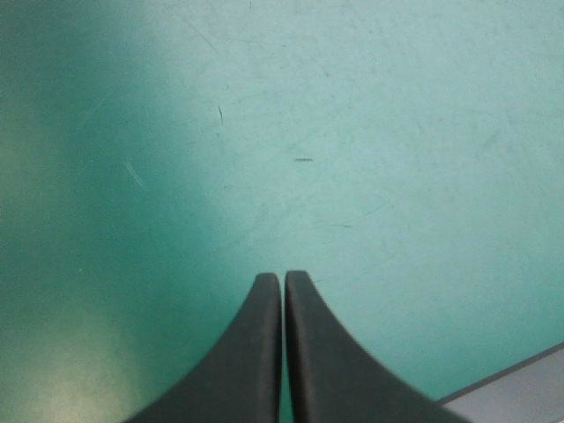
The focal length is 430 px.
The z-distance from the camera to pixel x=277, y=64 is 24.3cm.
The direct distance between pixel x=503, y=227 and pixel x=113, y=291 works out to 19.7cm.
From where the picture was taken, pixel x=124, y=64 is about 23.9cm away.
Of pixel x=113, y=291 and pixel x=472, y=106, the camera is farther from pixel x=472, y=106.
